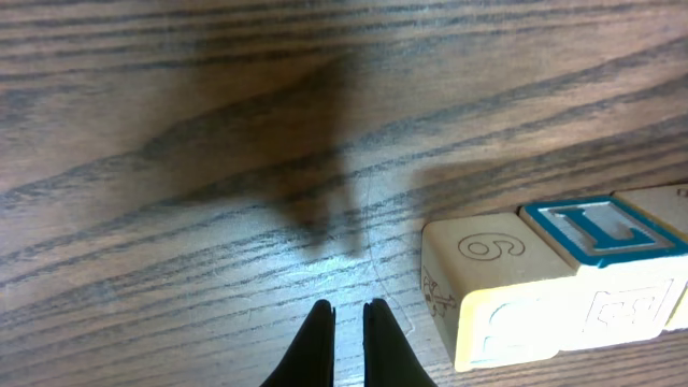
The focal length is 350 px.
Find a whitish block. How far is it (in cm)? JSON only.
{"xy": [496, 280], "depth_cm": 8.3}
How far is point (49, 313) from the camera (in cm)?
10.7
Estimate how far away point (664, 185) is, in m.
0.110
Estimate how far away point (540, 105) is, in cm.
9.3
